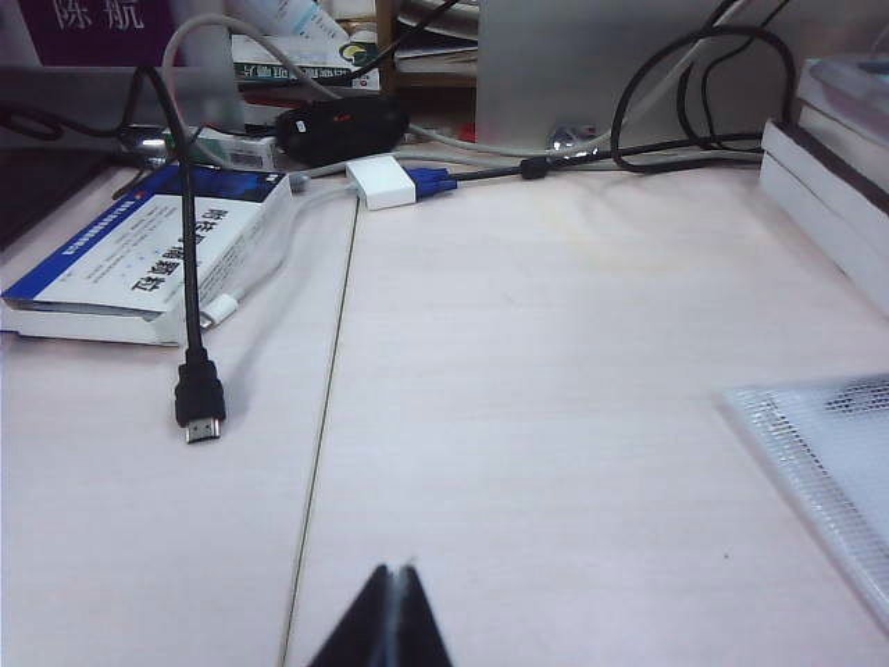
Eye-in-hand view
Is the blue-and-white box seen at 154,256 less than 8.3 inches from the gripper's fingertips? no
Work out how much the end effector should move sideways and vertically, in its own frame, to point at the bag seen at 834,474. right: 6.6 inches; down: 4.0 inches
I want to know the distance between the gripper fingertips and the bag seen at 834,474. ~9.5 inches
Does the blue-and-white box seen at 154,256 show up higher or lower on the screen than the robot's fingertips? higher
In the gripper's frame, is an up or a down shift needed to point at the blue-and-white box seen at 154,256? down
